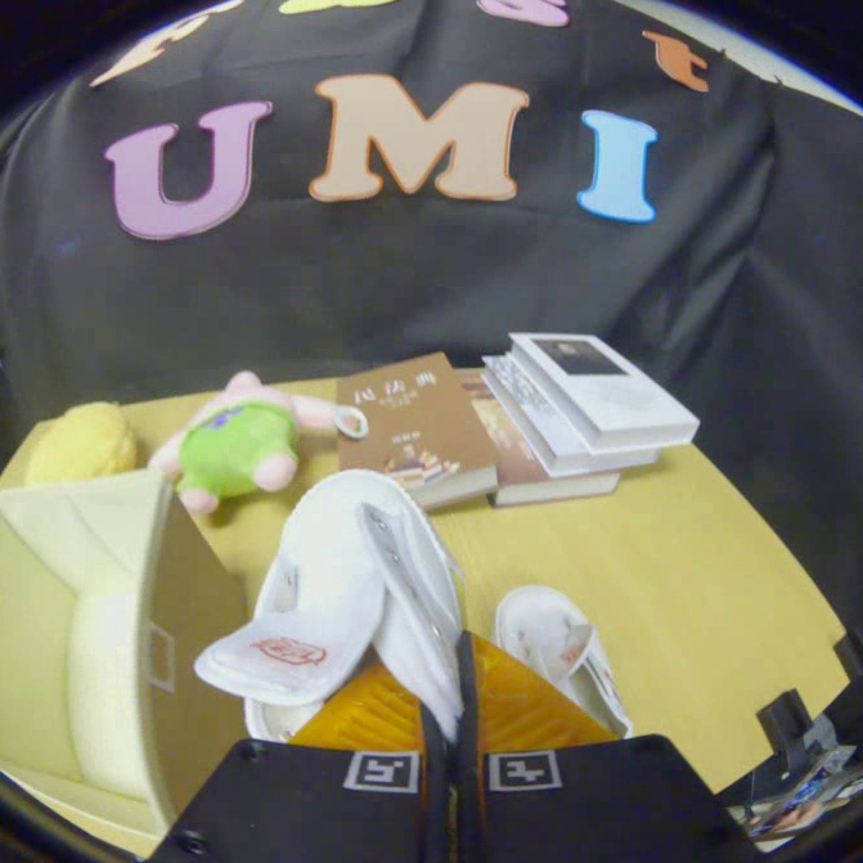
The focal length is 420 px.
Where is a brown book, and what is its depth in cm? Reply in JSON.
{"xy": [425, 444], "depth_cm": 47.2}
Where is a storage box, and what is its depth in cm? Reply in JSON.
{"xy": [111, 547], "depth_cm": 18.2}
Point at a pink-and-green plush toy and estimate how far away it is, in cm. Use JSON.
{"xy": [230, 453], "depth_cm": 37.9}
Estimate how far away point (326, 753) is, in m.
0.065
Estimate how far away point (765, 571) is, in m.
0.435
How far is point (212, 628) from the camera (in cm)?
24.9
